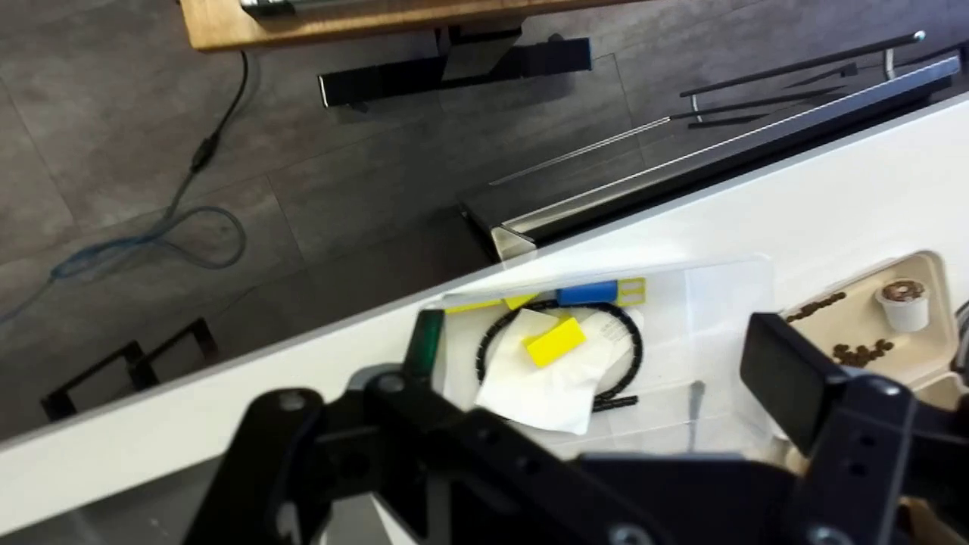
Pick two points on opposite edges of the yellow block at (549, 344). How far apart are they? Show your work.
Real size ≈ 6.2 cm
Opposite edges: (529, 356), (580, 327)
Size in the image = √((580 - 529)² + (356 - 327)²) = 59 px
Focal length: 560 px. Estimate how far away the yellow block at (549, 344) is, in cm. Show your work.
Distance from the camera = focal length · real size / size in the image = 560 · 6.2 / 59 = 58.8 cm
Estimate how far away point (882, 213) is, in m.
0.64
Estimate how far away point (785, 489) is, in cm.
8.7
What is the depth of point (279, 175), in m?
1.39
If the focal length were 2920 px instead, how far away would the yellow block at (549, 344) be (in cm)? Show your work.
Distance from the camera = focal length · real size / size in the image = 2920 · 6.2 / 59 = 306.8 cm
